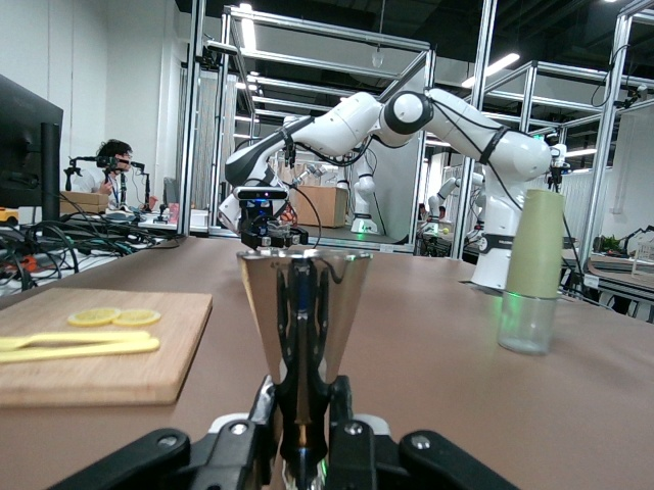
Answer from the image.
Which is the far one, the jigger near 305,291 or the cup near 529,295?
cup
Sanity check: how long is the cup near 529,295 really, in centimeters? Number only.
23.0
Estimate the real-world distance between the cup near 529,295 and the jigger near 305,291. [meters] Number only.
0.528
